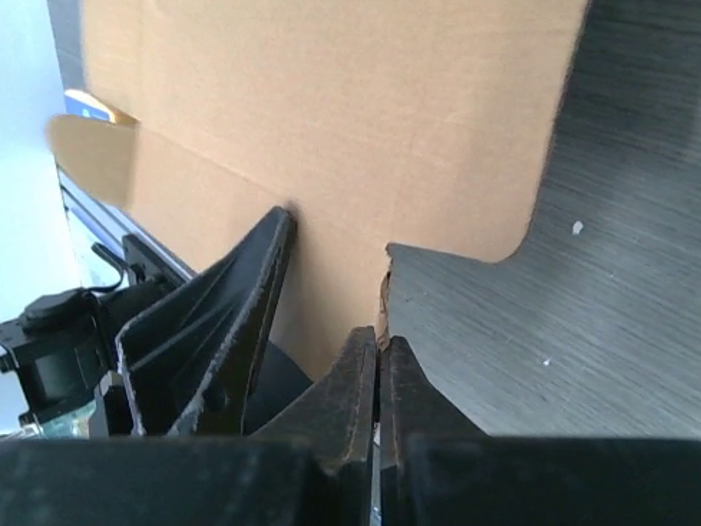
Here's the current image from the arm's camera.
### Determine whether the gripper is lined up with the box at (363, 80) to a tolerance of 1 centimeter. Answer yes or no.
No

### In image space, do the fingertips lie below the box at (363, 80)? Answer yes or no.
Yes

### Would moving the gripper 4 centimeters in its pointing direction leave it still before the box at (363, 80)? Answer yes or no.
Yes

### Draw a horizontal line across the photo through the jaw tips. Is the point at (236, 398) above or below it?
Below

